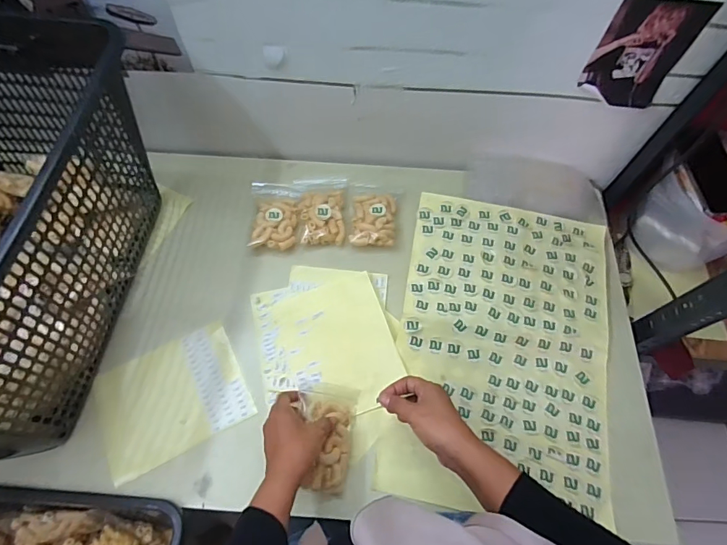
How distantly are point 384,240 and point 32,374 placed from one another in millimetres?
508

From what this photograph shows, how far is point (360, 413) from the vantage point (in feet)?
2.07

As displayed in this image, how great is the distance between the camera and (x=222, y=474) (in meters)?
0.60

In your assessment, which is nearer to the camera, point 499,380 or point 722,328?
point 499,380

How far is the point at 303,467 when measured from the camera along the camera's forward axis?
0.50 meters

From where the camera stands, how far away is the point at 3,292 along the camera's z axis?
42.2cm

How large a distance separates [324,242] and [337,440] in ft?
1.05

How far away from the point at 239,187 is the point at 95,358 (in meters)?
0.37

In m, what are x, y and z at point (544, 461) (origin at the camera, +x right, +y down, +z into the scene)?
(0.253, 0.264, 0.608)

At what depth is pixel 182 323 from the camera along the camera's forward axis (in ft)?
2.28

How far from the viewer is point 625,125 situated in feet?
2.41

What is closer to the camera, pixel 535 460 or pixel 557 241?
pixel 535 460

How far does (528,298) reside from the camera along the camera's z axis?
0.68m

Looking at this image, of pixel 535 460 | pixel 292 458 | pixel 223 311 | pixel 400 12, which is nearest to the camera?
pixel 292 458

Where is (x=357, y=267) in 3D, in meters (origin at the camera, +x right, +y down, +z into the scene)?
(-0.011, -0.009, 0.750)

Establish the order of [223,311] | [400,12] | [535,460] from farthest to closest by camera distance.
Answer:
[223,311]
[535,460]
[400,12]

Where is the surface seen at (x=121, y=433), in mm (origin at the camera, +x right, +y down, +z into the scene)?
(-351, 233, 622)

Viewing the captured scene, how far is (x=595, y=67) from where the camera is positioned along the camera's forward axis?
60.0 centimetres

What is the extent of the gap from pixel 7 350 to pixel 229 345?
0.29 m

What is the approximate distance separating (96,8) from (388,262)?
0.56 metres

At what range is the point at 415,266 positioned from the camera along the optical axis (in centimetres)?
69.9

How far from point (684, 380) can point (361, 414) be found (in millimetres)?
1080
